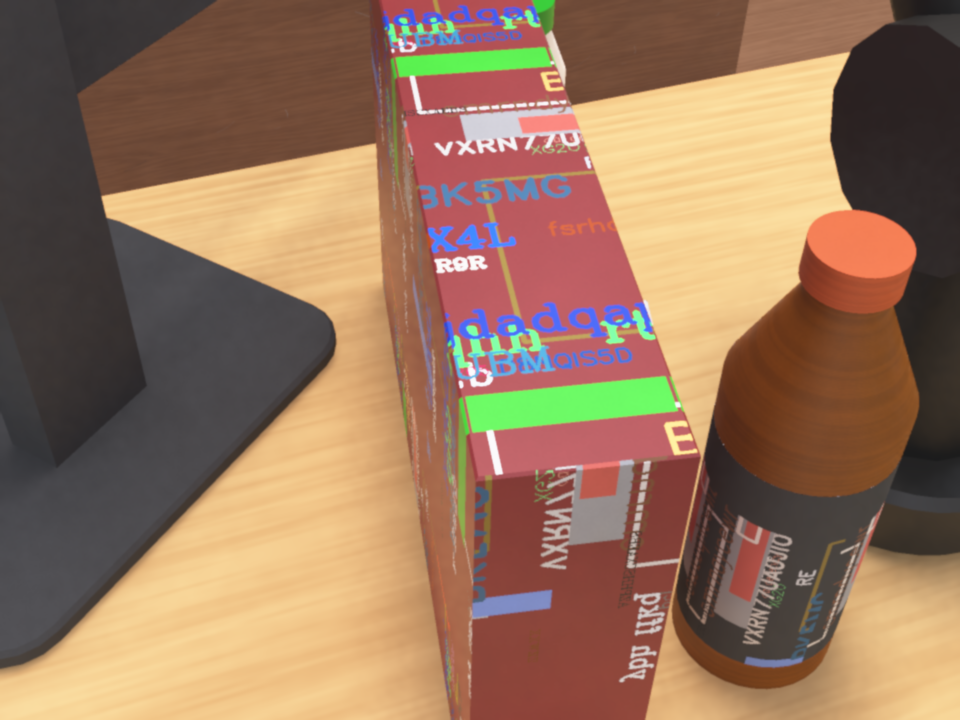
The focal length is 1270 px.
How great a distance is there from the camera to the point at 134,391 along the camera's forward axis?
54.9 centimetres

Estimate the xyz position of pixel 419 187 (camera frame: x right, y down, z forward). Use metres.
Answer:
(-0.018, -0.051, 0.379)

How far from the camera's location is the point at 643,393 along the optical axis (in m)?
0.320

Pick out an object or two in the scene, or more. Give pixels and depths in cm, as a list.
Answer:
- bottle [799, 459]: 37.8 cm

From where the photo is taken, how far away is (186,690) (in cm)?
46.1

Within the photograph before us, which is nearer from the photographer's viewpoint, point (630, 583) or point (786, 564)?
point (630, 583)

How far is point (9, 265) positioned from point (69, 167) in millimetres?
42

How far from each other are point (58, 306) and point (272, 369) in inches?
4.24

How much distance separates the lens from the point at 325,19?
3.278ft

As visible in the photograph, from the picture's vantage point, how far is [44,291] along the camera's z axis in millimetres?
475

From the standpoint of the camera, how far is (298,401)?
1.850 ft

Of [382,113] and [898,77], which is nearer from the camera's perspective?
[898,77]

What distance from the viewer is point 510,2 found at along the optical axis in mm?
458

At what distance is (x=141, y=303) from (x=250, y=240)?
0.073 metres

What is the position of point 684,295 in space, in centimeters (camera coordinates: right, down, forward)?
(10.0, -3.1, 61.9)

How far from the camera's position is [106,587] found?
486 mm

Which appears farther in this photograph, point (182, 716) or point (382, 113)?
point (382, 113)
